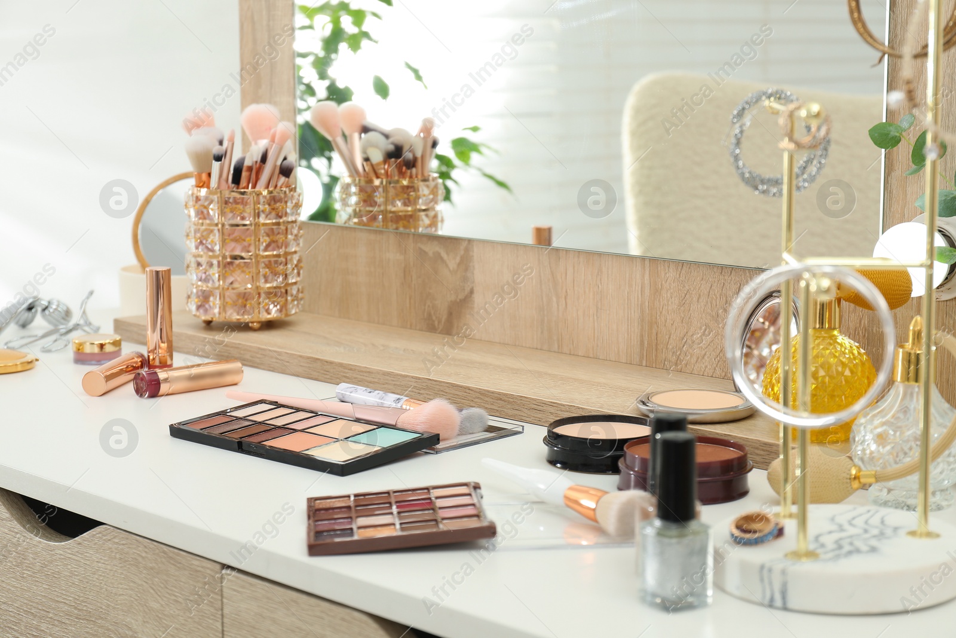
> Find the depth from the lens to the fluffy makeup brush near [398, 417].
96.8 cm.
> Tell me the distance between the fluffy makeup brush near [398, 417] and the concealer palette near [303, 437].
6.5 cm.
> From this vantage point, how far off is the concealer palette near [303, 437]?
94.1 cm.
